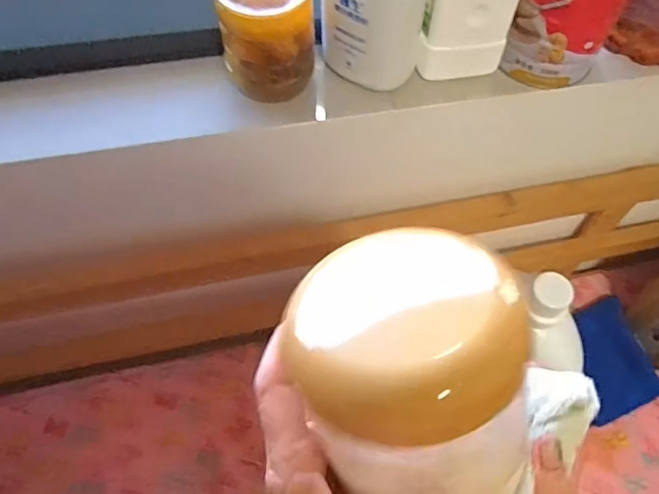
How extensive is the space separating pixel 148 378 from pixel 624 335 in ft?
2.372

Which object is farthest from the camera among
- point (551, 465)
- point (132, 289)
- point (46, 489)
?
point (46, 489)

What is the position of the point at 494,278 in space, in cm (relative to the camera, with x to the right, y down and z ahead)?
(6.9, 1.3, 21.6)

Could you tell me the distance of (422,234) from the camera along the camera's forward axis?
229 millimetres

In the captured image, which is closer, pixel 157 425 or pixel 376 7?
pixel 376 7

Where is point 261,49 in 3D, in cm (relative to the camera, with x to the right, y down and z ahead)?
(-5.5, -16.1, 43.6)

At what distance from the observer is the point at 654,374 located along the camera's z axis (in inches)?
29.98

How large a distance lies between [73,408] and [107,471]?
10.8cm

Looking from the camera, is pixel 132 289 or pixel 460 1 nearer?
pixel 460 1

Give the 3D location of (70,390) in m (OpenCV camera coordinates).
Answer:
(-0.382, 0.214, 0.790)

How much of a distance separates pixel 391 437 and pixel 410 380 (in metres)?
0.022

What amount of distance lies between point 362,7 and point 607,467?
27.42 inches

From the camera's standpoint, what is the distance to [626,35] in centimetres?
49.1

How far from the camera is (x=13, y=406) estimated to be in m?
0.776

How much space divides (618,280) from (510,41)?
592 mm

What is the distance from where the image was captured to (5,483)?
75.1 cm

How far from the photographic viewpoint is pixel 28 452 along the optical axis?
0.763 metres

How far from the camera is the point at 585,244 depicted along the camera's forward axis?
72.0 cm

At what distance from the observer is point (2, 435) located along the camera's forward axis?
0.767 m

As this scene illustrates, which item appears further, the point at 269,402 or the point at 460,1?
the point at 460,1

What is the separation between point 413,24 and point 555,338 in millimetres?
400

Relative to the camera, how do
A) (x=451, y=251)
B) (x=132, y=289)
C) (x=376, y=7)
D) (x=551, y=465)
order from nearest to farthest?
1. (x=451, y=251)
2. (x=551, y=465)
3. (x=376, y=7)
4. (x=132, y=289)

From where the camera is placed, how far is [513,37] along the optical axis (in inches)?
18.28
